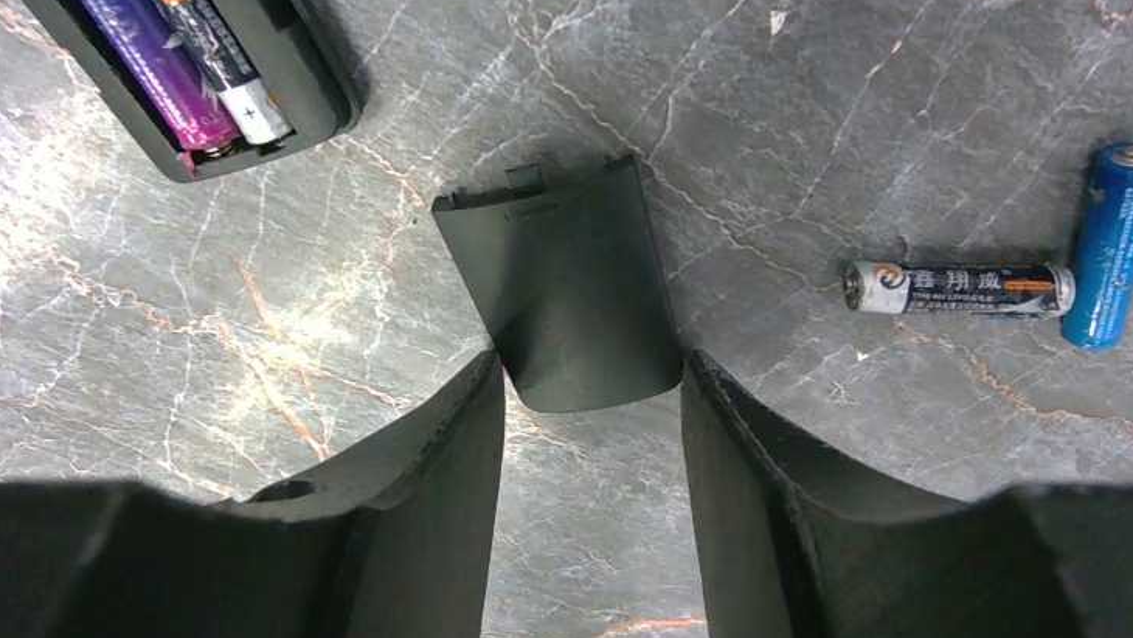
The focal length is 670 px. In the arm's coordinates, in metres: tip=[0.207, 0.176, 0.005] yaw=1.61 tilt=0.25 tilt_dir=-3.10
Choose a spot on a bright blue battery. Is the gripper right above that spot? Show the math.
Bright blue battery: at (1132, 171)
Where the gripper would land: (593, 361)
Error right in the image ≈ 0.091 m
Error up in the image ≈ 0.051 m
Image right, in the arm's axes = (cos(yaw), sin(yaw)) = (cos(1.61), sin(1.61)) = (-0.039, 0.999)
Image up, in the arm's axes = (-sin(yaw), cos(yaw)) = (-0.999, -0.039)
Move = error right · image right + error up · image up = 0.091 · (-0.039, 0.999) + 0.051 · (-0.999, -0.039) = (-0.054, 0.089) m
Target = tip + move = (0.207, 0.176) + (-0.054, 0.089) = (0.153, 0.265) m
Distance to move = √((-0.054)² + 0.089²) = 0.104 m
Lined up (within 0.02 m)? 0.104 ≥ 0.02, so no
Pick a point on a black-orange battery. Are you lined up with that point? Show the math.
Black-orange battery: at (1026, 292)
Where the gripper would land: (593, 361)
Error right in the image ≈ 0.083 m
Error up in the image ≈ 0.026 m
Image right, in the arm's axes = (cos(yaw), sin(yaw)) = (cos(1.61), sin(1.61)) = (-0.039, 0.999)
Image up, in the arm's axes = (-sin(yaw), cos(yaw)) = (-0.999, -0.039)
Move = error right · image right + error up · image up = 0.083 · (-0.039, 0.999) + 0.026 · (-0.999, -0.039) = (-0.029, 0.082) m
Target = tip + move = (0.207, 0.176) + (-0.029, 0.082) = (0.178, 0.258) m
Distance to move = √((-0.029)² + 0.082²) = 0.087 m
Lined up (within 0.02 m)? 0.087 ≥ 0.02, so no
